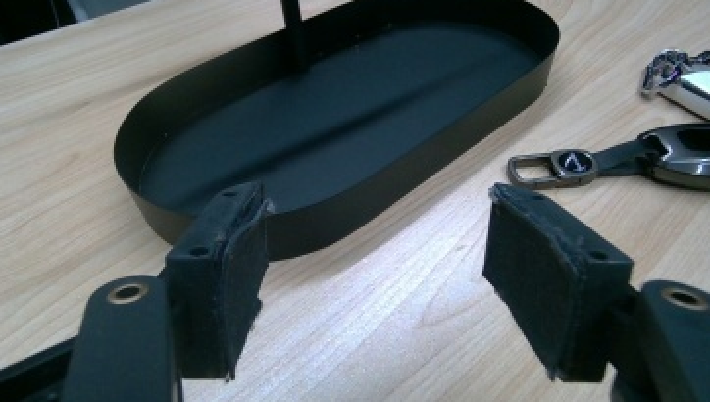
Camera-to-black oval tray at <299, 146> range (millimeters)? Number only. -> 250
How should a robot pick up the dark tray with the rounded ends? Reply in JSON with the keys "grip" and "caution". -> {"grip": "Pinch the thin upright side wall between the two jaws, or grasp the upright post if it proves sturdy.", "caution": "Lift slowly and keep it level so it doesn't tip, and don't squeeze hard enough to bend the wall."}
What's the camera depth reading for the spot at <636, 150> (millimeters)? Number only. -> 217
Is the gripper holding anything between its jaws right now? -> No, nothing; the jaws are open.
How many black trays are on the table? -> Just one
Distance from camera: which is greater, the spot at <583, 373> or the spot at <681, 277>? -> spot at <681, 277>
